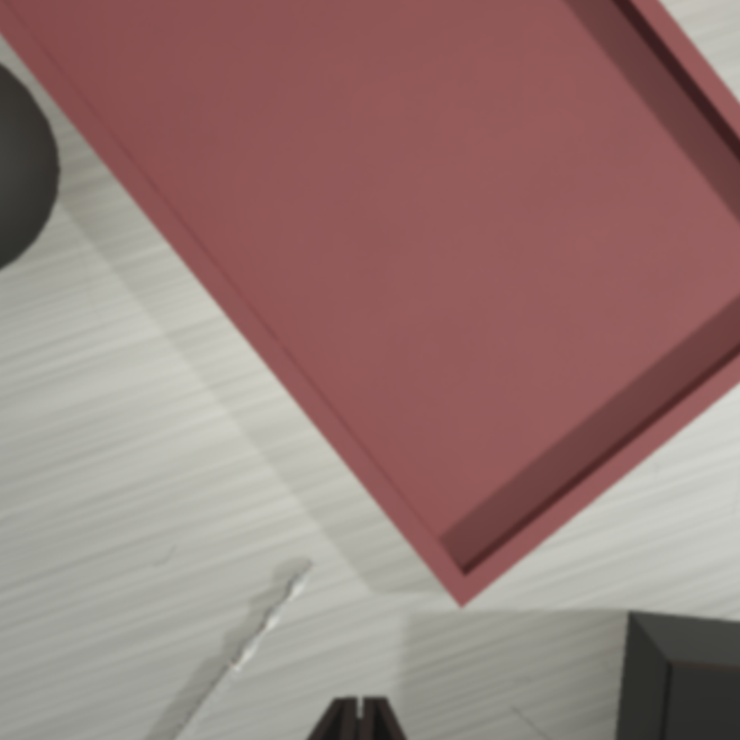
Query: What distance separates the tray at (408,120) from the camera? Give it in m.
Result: 0.168 m
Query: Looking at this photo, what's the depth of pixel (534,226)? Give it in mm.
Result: 169 mm
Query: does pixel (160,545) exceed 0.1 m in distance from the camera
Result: yes
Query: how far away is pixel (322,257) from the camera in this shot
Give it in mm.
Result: 171 mm
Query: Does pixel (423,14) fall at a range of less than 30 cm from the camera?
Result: yes
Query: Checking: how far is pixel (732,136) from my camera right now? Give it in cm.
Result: 16.1 cm
